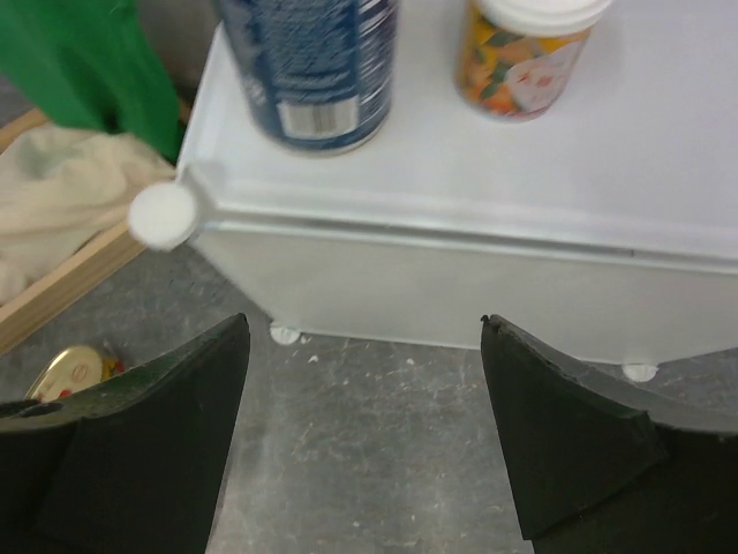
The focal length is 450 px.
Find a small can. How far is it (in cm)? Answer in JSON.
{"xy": [314, 58], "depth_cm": 18.3}
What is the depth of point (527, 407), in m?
0.107
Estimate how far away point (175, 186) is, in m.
0.236
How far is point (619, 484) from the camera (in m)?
0.069
